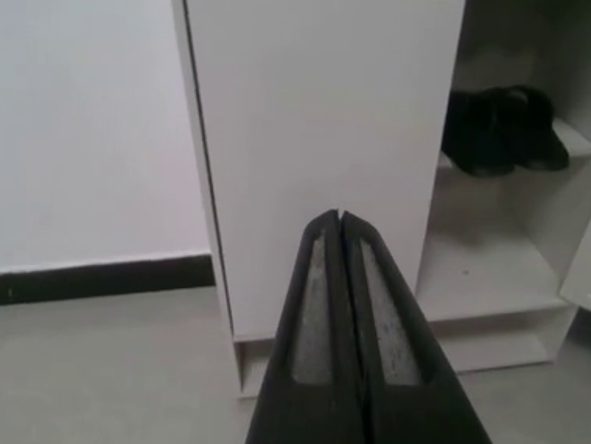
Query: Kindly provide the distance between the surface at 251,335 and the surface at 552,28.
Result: Around 534 millimetres
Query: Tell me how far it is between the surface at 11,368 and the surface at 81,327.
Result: Around 107 millimetres
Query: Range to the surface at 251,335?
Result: Around 578 millimetres
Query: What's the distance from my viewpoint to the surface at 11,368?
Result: Around 723 millimetres
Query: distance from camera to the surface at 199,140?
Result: Around 429 millimetres
